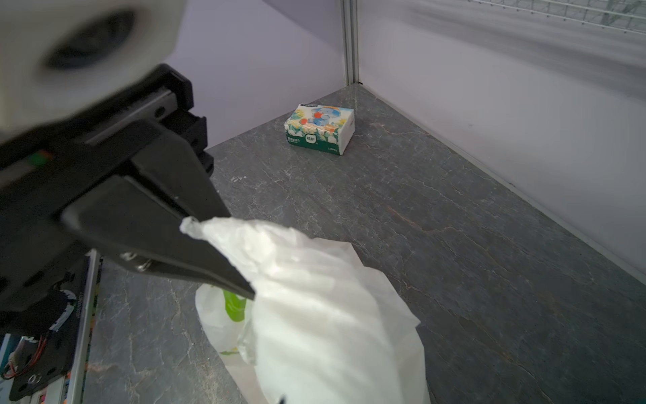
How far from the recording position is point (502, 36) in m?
0.35

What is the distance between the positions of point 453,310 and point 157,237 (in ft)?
1.13

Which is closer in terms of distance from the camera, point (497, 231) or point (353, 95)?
point (497, 231)

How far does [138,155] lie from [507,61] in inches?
18.85

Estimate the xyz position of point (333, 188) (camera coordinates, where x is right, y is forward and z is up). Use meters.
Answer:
(0.015, 0.458, 0.011)

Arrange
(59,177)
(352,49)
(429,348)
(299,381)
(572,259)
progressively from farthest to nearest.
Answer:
(352,49) > (572,259) > (429,348) > (59,177) > (299,381)

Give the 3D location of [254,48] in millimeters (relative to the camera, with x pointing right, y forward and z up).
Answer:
(-174, 545, 328)

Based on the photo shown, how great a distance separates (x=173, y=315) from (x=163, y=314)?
0.02 metres

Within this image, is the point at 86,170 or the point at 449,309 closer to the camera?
the point at 86,170

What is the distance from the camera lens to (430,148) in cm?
48.4

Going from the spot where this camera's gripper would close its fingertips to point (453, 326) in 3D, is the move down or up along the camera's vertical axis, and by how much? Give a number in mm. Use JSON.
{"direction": "down", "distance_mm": 109}

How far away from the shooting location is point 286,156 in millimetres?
537

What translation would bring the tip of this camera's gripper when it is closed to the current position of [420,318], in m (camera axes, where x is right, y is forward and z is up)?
(0.127, 0.209, -0.105)

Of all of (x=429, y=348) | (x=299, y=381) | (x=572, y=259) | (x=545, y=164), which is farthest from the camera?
(x=545, y=164)

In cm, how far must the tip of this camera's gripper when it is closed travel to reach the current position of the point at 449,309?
28.4

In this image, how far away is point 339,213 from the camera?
0.42 m

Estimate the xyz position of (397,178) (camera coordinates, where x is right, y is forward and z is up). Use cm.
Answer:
(14.1, 45.0, 3.0)

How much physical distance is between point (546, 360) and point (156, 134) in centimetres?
41.5

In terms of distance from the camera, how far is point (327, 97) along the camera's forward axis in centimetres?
67.2

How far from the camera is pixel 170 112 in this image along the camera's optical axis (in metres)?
0.12

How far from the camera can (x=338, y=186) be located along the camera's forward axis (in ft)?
1.50

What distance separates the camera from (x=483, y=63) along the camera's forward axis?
15.08 inches

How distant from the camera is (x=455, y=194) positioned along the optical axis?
409 mm

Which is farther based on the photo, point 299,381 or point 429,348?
point 429,348

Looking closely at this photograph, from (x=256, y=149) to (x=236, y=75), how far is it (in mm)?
176

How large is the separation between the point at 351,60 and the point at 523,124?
473 mm

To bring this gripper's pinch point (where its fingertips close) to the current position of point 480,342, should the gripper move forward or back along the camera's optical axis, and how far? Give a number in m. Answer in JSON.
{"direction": "forward", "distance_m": 0.184}
